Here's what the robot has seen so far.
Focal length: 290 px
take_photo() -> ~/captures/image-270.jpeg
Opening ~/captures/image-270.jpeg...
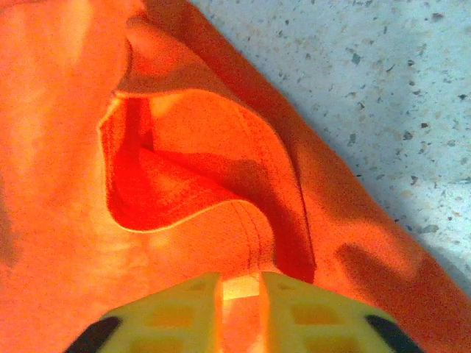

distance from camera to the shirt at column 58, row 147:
0.201 m.
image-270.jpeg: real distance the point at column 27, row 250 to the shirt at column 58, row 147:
0.115 m.
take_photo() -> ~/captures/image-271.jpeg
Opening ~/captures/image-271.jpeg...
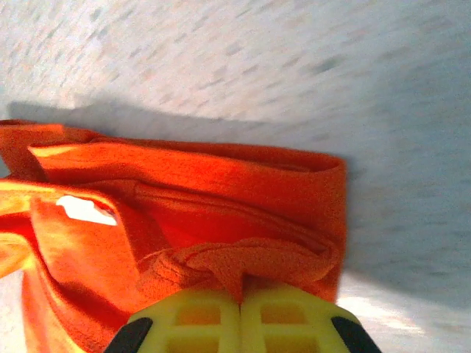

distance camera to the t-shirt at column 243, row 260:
0.084 m.
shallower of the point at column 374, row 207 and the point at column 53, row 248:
The point at column 374, row 207.
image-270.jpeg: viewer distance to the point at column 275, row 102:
0.127 m.
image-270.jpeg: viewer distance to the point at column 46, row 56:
0.184 m.
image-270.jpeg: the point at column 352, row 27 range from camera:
0.112 m.
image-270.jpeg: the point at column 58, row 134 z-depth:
0.198 m.
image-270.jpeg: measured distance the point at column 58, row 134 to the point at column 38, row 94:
0.032 m.
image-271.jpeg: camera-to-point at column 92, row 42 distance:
0.134 m.
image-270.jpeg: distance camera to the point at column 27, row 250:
0.251 m.
